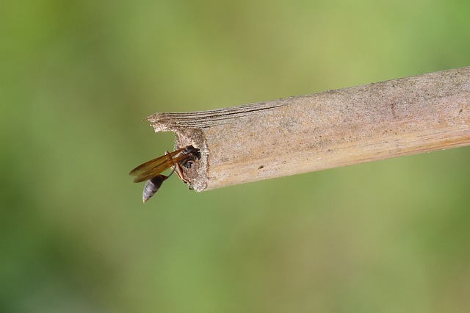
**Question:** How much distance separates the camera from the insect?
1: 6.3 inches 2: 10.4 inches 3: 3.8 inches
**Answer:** 1

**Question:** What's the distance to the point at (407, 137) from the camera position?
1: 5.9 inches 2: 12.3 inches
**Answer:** 1

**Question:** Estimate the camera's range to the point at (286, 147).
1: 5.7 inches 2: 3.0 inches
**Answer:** 1

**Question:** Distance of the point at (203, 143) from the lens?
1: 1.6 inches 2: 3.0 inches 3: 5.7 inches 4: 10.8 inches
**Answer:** 3

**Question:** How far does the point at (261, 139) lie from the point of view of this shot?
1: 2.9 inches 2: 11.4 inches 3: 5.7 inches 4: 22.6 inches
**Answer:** 3

